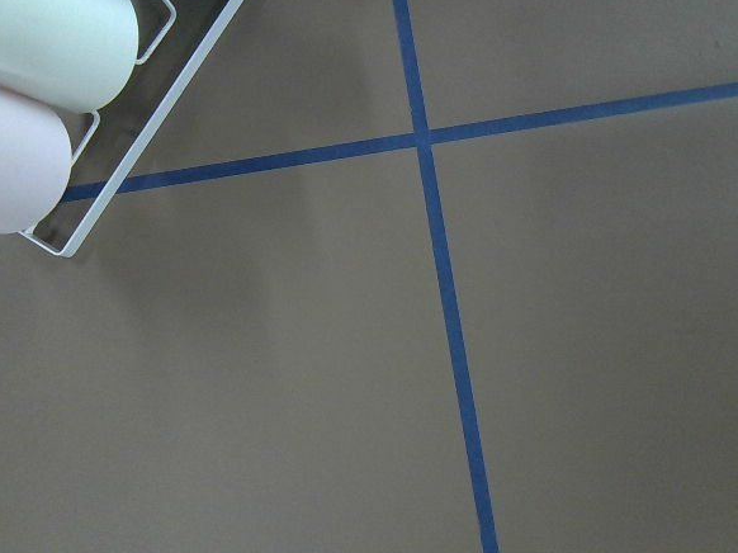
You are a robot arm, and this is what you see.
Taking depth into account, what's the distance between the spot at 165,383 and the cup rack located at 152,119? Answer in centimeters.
17.3 centimeters
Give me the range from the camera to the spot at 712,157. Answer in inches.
15.3 inches
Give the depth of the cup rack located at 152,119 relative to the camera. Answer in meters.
0.386 meters
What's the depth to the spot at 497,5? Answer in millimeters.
398 millimeters
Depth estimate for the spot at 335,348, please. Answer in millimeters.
385 millimeters
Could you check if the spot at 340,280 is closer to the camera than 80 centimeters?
Yes
